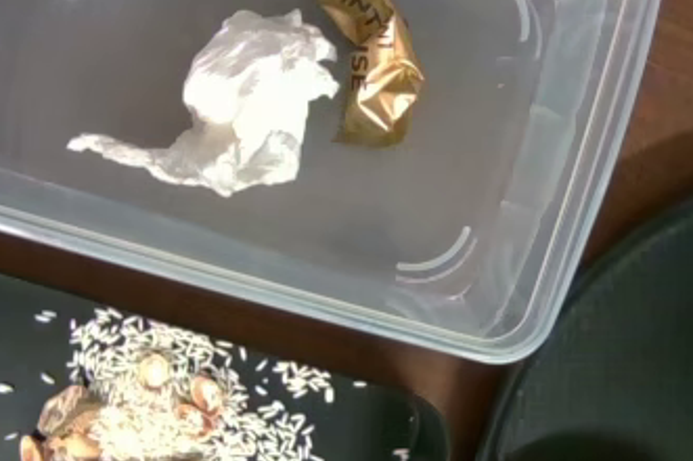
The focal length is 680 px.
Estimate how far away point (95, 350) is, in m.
0.311
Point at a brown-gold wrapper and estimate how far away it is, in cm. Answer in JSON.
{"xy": [388, 80], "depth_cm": 28.6}
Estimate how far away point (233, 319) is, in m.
0.320
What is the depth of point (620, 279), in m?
0.339
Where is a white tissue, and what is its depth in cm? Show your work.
Location: (258, 76)
Opposite edges: (160, 177), (330, 44)
Size in pixels = sqrt((330 - 160)**2 + (177 - 44)**2) = 216 px
Actual size ~ 8.9 cm
Distance from the camera = focal length * actual size / size in pixels = 680 * 8.9 / 216 = 28.0 cm
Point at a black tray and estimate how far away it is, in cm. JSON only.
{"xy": [610, 457], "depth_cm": 34.8}
